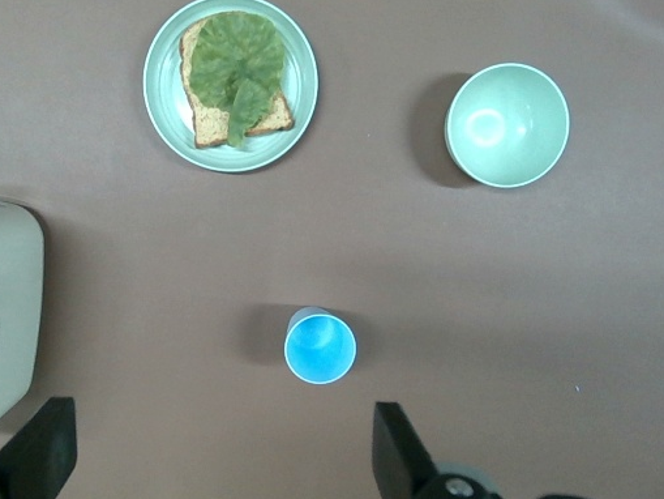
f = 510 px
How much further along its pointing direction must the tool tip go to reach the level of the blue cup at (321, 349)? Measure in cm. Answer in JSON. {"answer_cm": 42.3}
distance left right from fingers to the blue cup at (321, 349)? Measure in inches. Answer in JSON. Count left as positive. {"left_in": -3.4}
